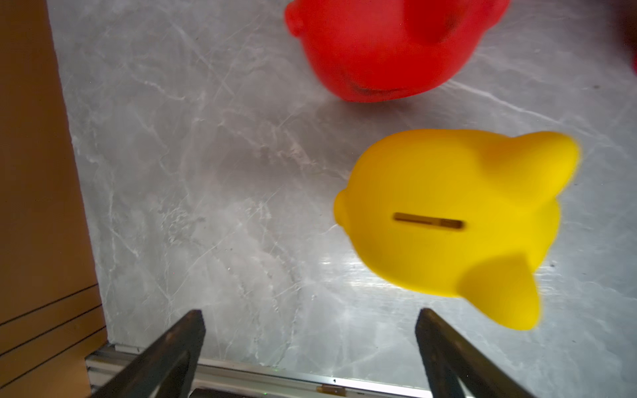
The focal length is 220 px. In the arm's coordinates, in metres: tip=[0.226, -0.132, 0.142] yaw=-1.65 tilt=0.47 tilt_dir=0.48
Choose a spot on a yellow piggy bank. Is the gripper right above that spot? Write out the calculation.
Yellow piggy bank: at (448, 219)
Spot straight below the gripper: (345, 239)
Offset right in the picture ~ 0.060 m
Offset up in the picture ~ 0.038 m
Picture right, in the arm's axes = (cos(yaw), sin(yaw)) = (cos(-1.65), sin(-1.65)) = (-0.079, -0.997)
Picture up, in the arm's axes = (-sin(yaw), cos(yaw)) = (0.997, -0.079)
Move = offset right * picture right + offset up * picture up = 0.060 * (-0.079, -0.997) + 0.038 * (0.997, -0.079) = (0.033, -0.063) m
New position = tip + move = (0.226, -0.132) + (0.033, -0.063) = (0.259, -0.195) m
Length of the move = sqrt(0.033**2 + (-0.063)**2) = 0.071 m
Lined up (within 0.02 m)? 0.071 >= 0.02, so no
